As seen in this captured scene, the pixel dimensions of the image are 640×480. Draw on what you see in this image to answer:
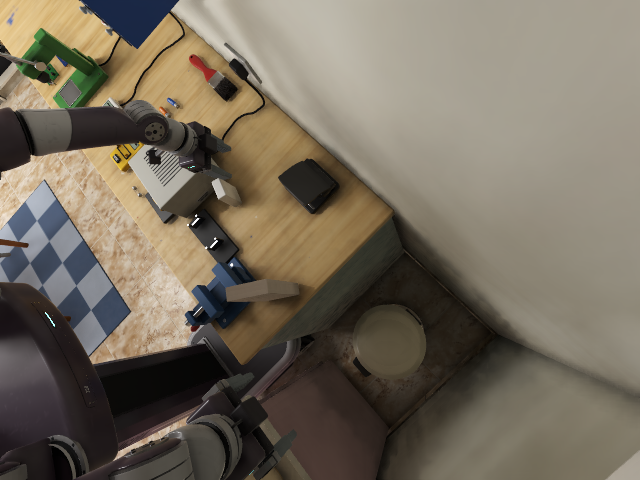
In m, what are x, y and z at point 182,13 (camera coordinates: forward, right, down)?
(1.001, -0.403, -0.664)

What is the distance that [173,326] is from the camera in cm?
184.0

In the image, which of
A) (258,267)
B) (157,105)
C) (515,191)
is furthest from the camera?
(157,105)

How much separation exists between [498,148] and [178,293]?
1.892 metres

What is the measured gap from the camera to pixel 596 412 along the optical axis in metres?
0.520

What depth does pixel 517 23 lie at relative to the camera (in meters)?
0.145

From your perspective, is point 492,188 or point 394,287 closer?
point 492,188

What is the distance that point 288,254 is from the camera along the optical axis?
0.880m

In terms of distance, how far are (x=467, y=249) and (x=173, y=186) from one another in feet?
2.345

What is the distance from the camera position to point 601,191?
7.46 inches

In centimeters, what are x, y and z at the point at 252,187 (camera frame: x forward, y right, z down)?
(94.3, -18.6, -14.5)

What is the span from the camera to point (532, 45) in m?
0.148

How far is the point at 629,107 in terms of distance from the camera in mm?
136

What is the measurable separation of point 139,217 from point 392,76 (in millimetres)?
975

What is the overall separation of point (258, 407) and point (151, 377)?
0.854 meters

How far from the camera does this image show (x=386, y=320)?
45.96 inches

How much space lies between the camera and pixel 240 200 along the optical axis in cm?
93.8

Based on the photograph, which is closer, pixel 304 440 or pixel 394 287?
pixel 304 440

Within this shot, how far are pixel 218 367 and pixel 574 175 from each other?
1455mm

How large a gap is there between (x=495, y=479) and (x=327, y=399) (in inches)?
27.94

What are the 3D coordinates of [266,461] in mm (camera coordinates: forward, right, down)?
(415, -65, 269)

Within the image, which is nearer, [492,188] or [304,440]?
[492,188]

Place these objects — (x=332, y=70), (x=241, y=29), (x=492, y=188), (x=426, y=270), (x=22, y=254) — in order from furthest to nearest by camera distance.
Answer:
1. (x=22, y=254)
2. (x=426, y=270)
3. (x=241, y=29)
4. (x=332, y=70)
5. (x=492, y=188)
